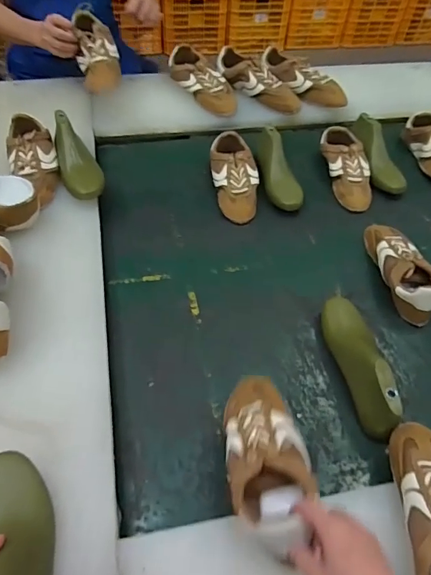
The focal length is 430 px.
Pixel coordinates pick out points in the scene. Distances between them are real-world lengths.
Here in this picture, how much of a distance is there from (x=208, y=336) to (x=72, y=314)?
220mm

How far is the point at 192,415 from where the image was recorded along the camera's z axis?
2.110 feet

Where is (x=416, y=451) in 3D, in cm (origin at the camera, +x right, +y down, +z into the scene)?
(25.0, 20.4, 54.0)

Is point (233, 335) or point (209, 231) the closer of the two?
point (233, 335)

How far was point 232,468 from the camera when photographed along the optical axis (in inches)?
19.33

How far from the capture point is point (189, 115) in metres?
1.055

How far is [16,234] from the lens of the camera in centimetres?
76.2

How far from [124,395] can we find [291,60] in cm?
89.7

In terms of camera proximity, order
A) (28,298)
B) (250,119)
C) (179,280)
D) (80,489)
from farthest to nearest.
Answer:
(250,119)
(179,280)
(28,298)
(80,489)

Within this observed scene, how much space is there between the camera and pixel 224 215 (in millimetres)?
892

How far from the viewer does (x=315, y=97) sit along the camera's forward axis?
3.549 feet

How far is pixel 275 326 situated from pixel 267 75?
664 millimetres

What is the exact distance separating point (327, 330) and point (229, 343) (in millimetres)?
166

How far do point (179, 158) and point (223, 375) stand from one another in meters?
0.558

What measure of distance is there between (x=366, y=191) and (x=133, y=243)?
0.505 meters

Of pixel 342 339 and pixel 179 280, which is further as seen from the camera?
pixel 179 280

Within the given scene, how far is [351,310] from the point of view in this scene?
736mm

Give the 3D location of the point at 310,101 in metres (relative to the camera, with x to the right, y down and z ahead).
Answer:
(0.236, -0.465, 1.084)

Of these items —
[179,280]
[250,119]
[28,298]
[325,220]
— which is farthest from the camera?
[250,119]

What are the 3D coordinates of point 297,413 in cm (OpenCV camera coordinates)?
(12.4, 19.0, 65.5)

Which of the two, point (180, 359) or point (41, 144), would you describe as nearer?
point (180, 359)

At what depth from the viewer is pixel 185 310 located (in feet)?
2.474

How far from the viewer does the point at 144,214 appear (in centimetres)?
89.9
